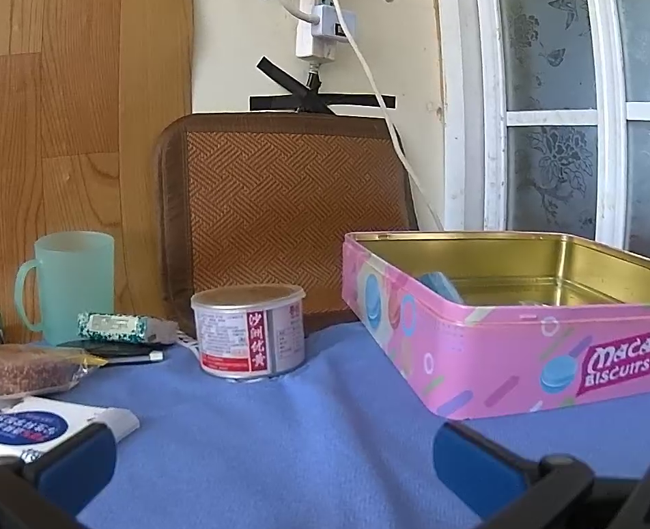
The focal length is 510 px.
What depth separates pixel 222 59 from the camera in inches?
23.34

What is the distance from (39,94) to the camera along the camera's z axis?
1.558 feet

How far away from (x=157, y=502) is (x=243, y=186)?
434 millimetres

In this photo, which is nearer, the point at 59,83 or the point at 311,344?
the point at 311,344

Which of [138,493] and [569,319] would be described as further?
[569,319]

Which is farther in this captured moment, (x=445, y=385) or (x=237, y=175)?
(x=237, y=175)

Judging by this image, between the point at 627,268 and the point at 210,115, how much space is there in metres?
0.52

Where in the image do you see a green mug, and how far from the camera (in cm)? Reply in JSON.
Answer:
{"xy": [72, 283], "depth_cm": 43.2}

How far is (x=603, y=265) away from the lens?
55.0cm

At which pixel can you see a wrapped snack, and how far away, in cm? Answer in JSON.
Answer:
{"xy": [24, 376], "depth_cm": 29.4}

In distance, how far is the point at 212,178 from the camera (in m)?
0.57

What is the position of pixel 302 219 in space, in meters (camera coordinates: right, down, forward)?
(-0.028, -0.056, 0.634)

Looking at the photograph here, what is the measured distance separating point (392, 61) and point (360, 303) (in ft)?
1.44

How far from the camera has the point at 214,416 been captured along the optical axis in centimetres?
29.4

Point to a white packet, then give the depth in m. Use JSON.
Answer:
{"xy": [34, 427], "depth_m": 0.241}

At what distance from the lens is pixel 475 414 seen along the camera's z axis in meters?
0.29

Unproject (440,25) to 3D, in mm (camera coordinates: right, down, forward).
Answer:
(196, -398, 768)

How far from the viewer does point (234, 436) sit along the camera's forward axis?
272 millimetres

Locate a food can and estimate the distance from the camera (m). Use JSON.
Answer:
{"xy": [249, 328], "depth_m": 0.353}

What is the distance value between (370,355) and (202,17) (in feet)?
1.50

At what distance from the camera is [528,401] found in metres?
0.30
